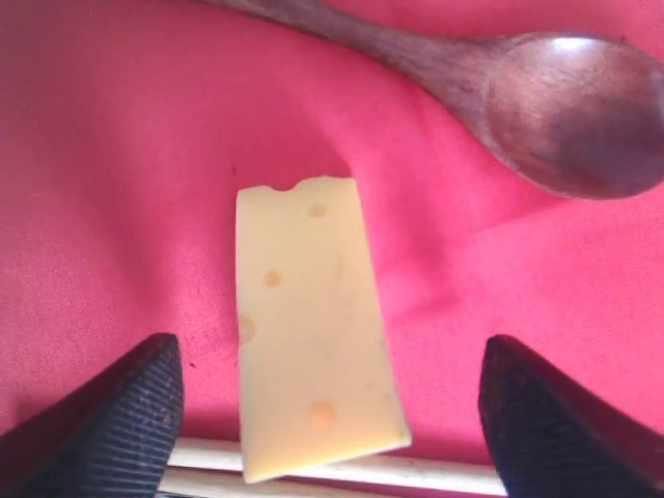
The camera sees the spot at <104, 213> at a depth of 14 cm.
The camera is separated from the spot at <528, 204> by 14 cm.
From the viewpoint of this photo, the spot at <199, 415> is 14 cm away.
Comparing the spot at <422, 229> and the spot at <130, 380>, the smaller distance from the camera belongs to the spot at <130, 380>.
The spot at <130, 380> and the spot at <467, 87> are 10 cm apart.
